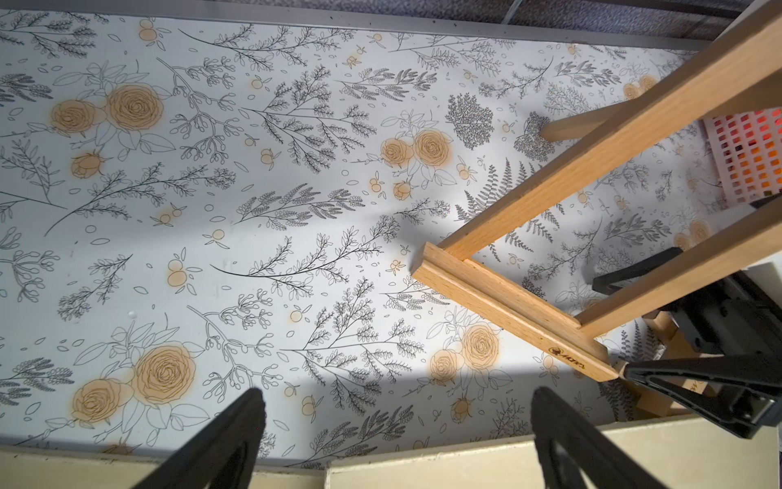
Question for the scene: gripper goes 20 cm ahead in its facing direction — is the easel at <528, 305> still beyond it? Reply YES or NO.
NO.
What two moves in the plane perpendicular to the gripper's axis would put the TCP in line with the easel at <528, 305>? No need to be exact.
4 in right and 2 in down.
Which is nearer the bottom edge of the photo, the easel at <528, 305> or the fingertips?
The fingertips.
